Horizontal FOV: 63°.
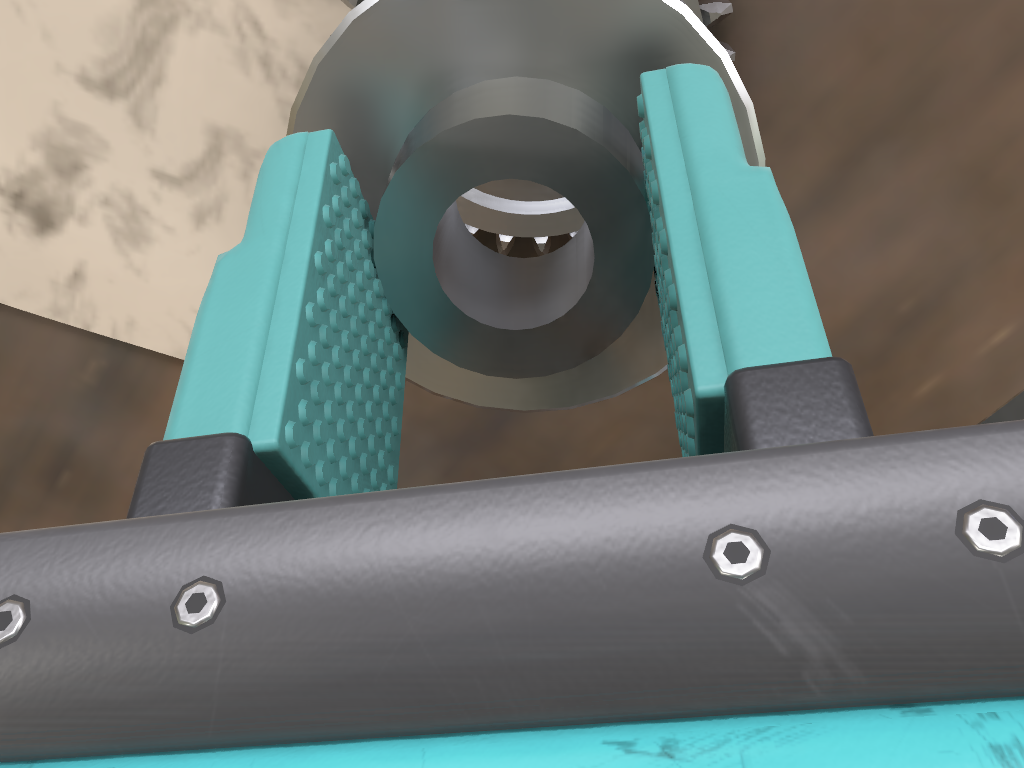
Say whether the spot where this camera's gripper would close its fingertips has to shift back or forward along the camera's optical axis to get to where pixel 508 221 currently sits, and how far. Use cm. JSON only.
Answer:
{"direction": "forward", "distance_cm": 7.6}

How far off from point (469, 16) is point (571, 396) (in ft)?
0.223

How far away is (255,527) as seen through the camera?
72 millimetres

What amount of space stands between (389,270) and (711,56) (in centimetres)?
5.7

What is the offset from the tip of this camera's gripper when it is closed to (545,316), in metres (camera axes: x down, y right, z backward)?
(0.017, 0.006, -0.003)

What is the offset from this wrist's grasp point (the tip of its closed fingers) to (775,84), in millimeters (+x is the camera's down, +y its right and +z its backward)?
(-43, 63, -71)

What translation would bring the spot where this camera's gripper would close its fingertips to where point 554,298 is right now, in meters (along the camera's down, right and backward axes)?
(0.014, 0.007, -0.007)

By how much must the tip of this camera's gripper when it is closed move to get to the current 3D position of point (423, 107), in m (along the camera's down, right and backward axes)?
(-0.015, -0.013, -0.003)

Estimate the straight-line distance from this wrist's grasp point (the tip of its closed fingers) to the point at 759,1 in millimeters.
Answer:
102

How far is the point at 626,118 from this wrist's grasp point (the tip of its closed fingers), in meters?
0.023

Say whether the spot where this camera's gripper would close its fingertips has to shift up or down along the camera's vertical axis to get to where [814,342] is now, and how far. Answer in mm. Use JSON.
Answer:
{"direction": "down", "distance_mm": 24}

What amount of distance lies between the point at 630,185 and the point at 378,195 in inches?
1.75

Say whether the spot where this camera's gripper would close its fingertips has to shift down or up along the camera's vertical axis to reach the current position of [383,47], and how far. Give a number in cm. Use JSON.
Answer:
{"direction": "up", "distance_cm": 2.3}

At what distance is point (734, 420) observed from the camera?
0.076 m

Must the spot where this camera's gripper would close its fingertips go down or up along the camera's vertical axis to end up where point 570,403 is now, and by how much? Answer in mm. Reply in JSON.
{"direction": "down", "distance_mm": 31}

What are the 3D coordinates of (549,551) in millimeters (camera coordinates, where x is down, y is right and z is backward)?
(13, 3, -66)

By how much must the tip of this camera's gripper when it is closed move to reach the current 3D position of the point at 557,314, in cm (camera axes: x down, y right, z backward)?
(1.7, 0.7, -0.2)

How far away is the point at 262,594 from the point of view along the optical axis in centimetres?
6.8

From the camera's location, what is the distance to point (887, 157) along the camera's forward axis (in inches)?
8.14

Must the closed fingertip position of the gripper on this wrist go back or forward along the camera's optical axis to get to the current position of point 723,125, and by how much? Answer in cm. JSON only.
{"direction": "back", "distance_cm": 2.8}
